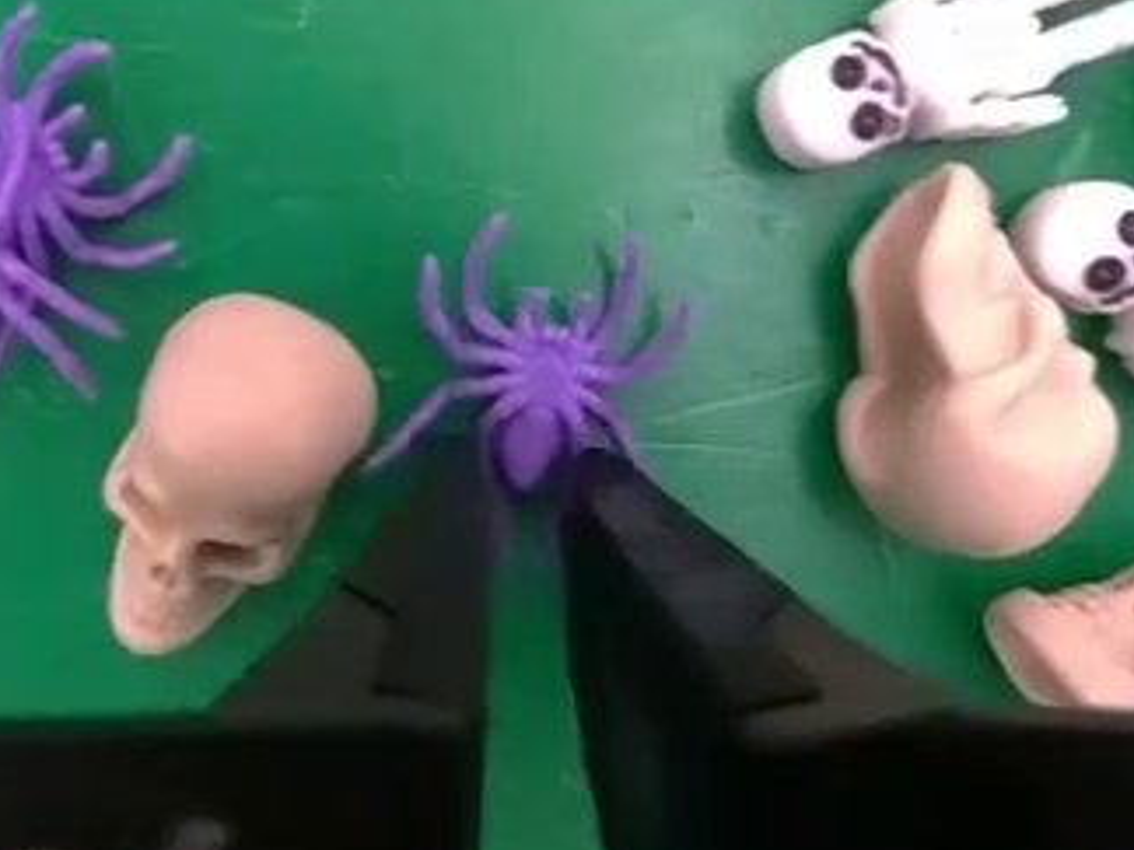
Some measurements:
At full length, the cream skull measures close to 3.2 cm.
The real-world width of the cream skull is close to 1.7 cm.
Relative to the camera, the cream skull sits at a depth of 8.9 cm.
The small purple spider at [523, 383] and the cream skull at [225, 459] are 3.0 cm apart.
